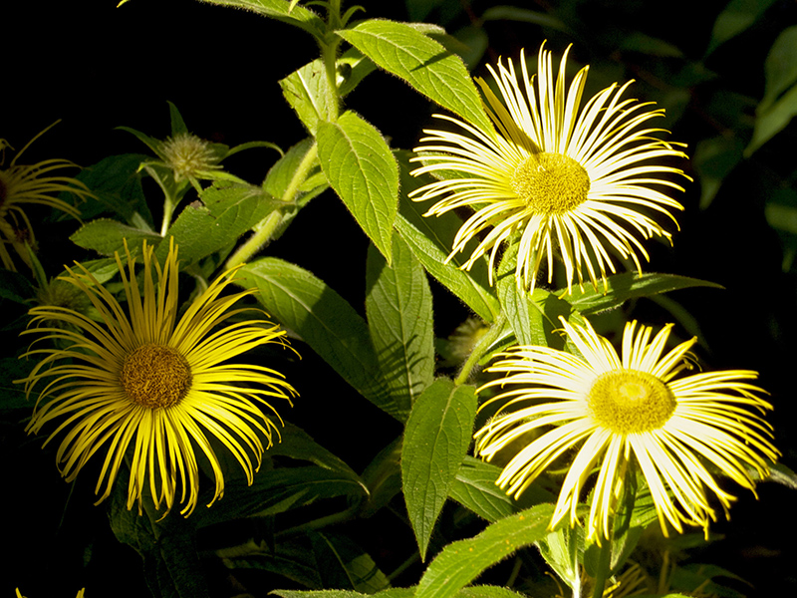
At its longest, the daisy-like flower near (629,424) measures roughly 2.9 inches.
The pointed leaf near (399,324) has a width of 0.7 inches.
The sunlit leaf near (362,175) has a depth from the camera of 10.1 inches.
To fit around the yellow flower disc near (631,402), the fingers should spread 0.8 inches.
